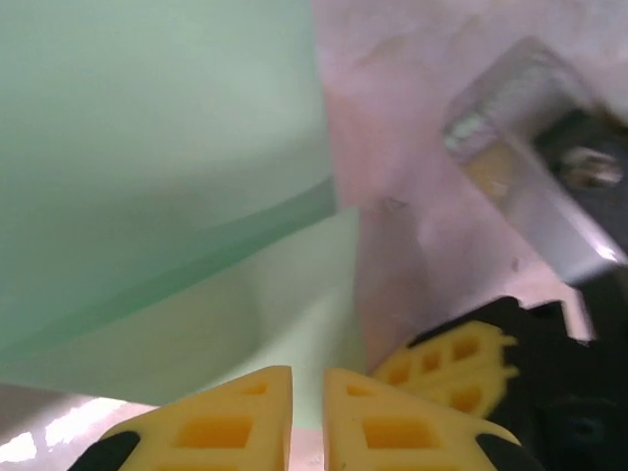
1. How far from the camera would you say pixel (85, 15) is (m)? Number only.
0.09
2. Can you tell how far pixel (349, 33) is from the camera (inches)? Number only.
5
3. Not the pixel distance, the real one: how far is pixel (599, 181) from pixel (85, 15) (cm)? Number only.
10
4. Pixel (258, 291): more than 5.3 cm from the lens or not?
yes
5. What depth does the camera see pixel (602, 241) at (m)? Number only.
0.07
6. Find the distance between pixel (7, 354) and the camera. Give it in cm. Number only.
9
